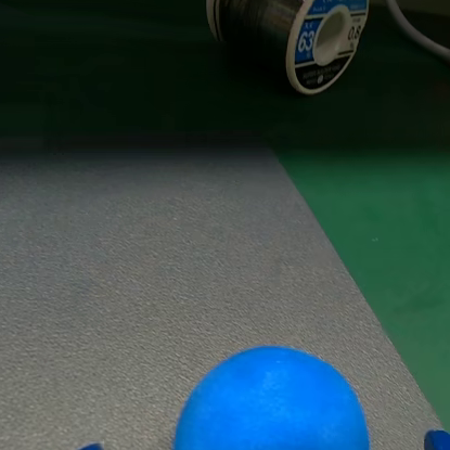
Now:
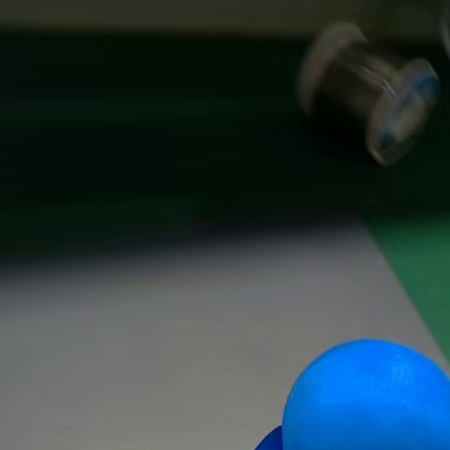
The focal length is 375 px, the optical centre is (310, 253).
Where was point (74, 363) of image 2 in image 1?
out of view
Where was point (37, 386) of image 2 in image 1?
out of view
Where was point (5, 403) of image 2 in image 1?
out of view
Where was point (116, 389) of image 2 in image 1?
out of view
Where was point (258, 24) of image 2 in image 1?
out of view
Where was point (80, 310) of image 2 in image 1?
out of view
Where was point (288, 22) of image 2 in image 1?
out of view
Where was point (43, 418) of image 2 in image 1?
out of view
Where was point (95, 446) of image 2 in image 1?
out of view
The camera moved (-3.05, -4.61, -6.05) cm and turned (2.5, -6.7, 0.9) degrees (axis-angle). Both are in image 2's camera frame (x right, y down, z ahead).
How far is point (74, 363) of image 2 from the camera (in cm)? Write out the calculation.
Match in image 1: out of view, so can't triangulate
Depth ≈ 13.1 cm
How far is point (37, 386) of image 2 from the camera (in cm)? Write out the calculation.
Match in image 1: out of view, so can't triangulate
Depth ≈ 12.4 cm
